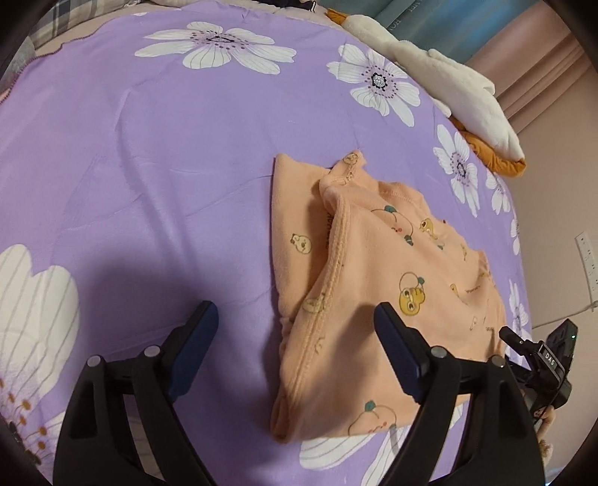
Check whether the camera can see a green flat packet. No
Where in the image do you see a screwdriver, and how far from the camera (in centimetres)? I don't see any screwdriver in this image.
